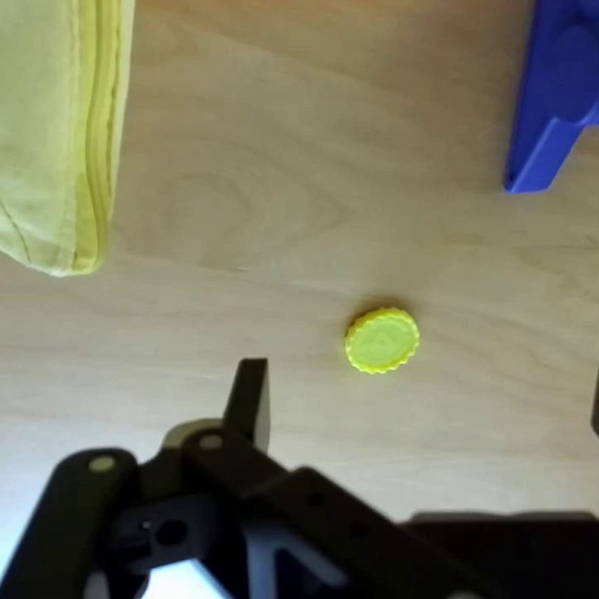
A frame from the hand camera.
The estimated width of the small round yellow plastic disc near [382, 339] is 3.2 cm.
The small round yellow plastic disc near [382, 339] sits 25.4 cm from the camera.
